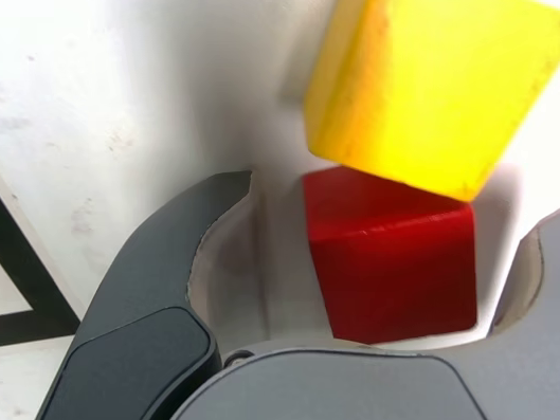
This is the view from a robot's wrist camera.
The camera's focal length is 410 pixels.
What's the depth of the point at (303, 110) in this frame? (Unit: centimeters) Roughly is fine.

It's about 13 cm away.

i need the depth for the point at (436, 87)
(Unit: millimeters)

I'd say 84 mm.

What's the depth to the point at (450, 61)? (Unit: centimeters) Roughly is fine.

8 cm.

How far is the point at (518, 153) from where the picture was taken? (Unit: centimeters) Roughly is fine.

13 cm.

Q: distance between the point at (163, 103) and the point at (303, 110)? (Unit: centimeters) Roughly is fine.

Looks like 4 cm.

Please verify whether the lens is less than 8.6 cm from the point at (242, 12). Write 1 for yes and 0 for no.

0

